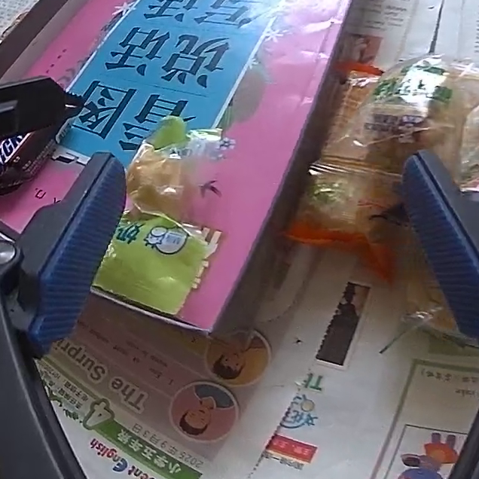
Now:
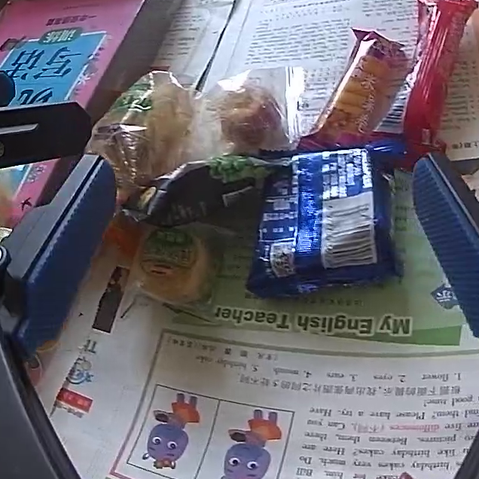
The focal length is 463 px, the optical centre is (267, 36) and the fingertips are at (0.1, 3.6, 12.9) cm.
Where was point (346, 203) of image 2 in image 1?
out of view
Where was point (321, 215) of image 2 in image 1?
out of view
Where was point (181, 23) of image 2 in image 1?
out of view
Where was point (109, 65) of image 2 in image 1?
[336, 27]
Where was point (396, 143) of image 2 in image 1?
out of view
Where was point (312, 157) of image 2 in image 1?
out of view
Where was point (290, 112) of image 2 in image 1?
out of view
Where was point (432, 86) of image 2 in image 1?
out of view
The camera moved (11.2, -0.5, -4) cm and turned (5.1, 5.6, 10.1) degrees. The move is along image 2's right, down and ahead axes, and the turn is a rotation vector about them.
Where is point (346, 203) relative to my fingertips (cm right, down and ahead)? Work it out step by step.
Match in image 1: out of view, so can't triangulate
Depth by eye ≈ 17.4 cm
Right of the camera ≈ 3.1 cm
Down from the camera ≈ 6.7 cm
From the fingertips = (right, down, depth) − fingertips = (3.1, 6.7, 17.4) − (0.1, 3.6, 12.9) = (3.0, 3.1, 4.5) cm
Between the fingers? no
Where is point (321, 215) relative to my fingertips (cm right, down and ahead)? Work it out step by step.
Match in image 1: out of view, so can't triangulate
Depth by eye ≈ 17.6 cm
Right of the camera ≈ 2.2 cm
Down from the camera ≈ 7.2 cm
From the fingertips = (right, down, depth) − fingertips = (2.2, 7.2, 17.6) − (0.1, 3.6, 12.9) = (2.1, 3.6, 4.7) cm
Between the fingers? no
